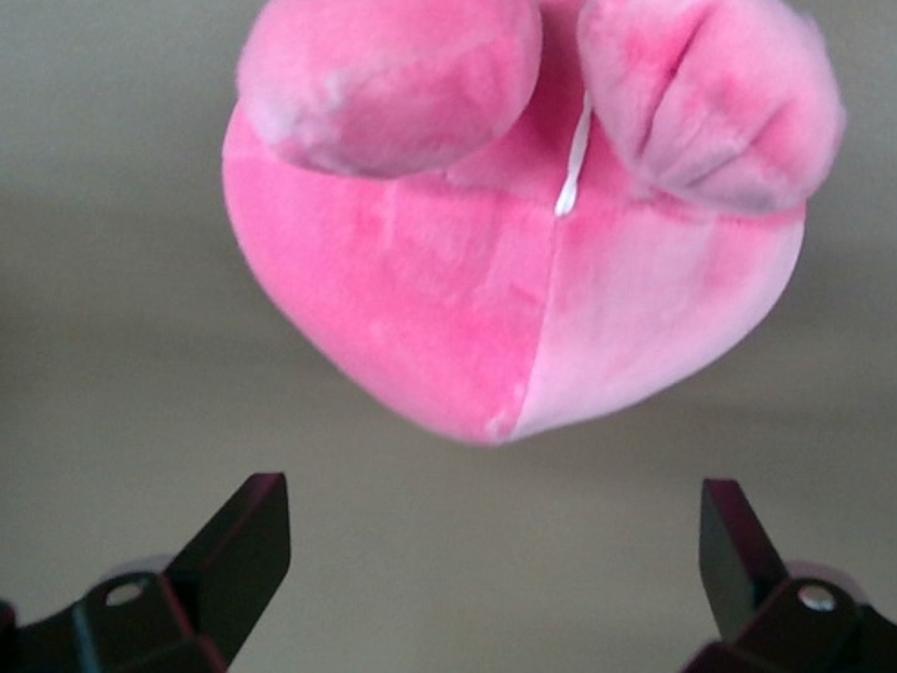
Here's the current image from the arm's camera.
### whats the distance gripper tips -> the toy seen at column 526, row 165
It's 7.7 cm.

